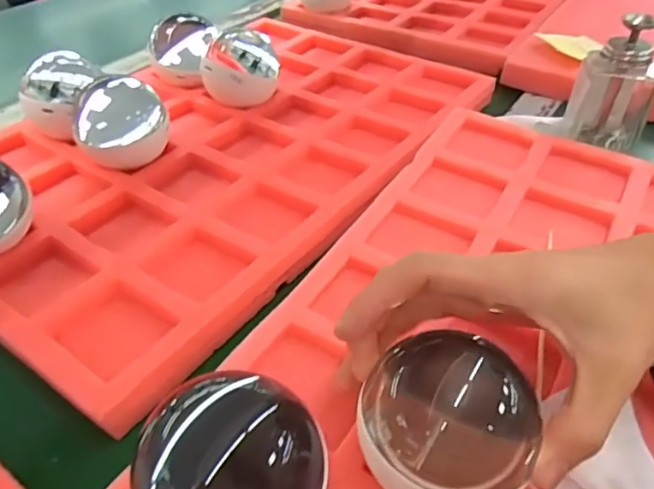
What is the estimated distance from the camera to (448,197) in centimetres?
40.6

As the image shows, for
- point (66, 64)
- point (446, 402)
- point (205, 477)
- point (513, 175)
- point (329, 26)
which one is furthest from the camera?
point (329, 26)

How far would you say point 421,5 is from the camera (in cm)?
76.1

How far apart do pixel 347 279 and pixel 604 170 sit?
0.806ft

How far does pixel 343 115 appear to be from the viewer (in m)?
0.52

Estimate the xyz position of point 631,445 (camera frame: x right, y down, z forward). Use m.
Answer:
(0.146, 0.097, 0.258)

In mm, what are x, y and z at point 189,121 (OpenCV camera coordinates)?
(-134, -120, 526)

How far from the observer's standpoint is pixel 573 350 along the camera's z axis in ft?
0.74

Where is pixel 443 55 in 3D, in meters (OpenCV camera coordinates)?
(0.144, -0.233, 0.665)

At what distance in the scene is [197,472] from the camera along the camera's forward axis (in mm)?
202

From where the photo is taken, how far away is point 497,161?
17.50 inches

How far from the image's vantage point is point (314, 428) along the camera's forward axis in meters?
0.23

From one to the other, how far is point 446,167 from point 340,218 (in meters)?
0.10

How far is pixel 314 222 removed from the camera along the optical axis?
398mm

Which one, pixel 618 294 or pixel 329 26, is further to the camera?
pixel 329 26

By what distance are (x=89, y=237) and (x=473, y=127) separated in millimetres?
331

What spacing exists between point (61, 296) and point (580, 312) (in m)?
0.30

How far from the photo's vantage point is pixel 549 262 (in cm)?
23.5

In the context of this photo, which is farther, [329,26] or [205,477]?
[329,26]

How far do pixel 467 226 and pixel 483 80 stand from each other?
10.05 inches

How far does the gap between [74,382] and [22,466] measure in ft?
0.16

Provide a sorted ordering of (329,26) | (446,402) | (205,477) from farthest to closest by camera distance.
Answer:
(329,26)
(446,402)
(205,477)

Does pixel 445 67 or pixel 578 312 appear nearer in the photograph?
pixel 578 312
